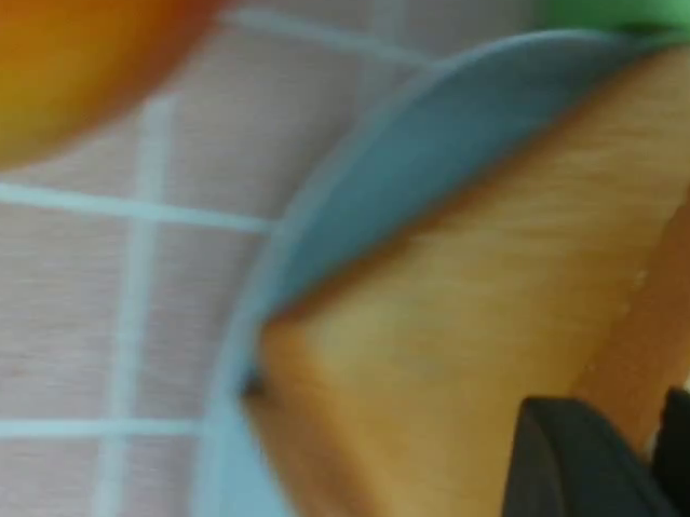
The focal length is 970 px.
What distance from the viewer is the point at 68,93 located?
0.425 feet

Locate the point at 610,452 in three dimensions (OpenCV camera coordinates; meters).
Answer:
(0.027, 0.020, 0.105)

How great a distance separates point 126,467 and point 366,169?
86 mm

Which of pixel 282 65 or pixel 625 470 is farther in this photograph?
pixel 282 65

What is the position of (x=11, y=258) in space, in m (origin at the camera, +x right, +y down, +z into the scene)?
(-0.066, 0.000, 0.188)

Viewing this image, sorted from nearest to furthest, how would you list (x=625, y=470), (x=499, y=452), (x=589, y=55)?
(x=625, y=470), (x=499, y=452), (x=589, y=55)

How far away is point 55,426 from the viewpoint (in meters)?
0.193

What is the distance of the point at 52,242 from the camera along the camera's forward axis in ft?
0.635

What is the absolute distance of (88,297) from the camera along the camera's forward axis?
19.8 cm

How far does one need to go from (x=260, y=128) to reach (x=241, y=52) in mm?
18

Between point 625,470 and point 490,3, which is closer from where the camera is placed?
point 625,470

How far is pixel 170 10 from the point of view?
13.7 cm

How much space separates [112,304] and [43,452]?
33 millimetres

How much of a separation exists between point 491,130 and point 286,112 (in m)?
0.052

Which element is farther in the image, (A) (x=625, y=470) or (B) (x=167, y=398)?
(B) (x=167, y=398)

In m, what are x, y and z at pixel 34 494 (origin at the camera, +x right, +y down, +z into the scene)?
(-0.062, 0.047, 0.191)

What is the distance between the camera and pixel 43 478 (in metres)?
0.192

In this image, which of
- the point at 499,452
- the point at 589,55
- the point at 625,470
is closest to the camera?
the point at 625,470

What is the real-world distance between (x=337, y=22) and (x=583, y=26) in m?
0.065

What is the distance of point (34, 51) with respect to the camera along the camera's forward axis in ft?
0.397

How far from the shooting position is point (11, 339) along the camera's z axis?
18.8 cm

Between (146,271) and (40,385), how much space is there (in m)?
0.033

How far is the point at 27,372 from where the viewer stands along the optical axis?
0.190m
